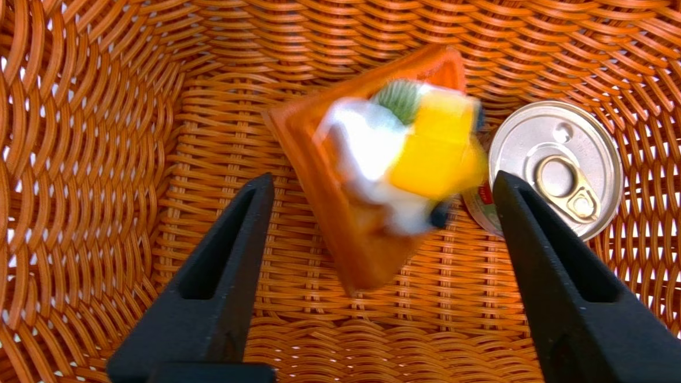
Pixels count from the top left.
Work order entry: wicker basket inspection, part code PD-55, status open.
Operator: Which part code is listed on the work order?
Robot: PD-55
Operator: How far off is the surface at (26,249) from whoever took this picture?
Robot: About 4.8 inches from the camera.
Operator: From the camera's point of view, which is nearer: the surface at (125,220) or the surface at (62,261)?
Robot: Looks like the surface at (62,261).
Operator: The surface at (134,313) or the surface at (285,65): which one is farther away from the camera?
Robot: The surface at (285,65), I'd say.
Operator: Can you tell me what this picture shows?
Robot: A black two-fingered gripper is reaching into an orange-brown wicker basket that holds a can with a pull tab and an orange-red item with a blurry white, yellow and green patch on it.
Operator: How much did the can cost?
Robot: The photo can't tell me that.
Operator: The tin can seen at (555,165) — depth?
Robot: That's 7.1 inches.
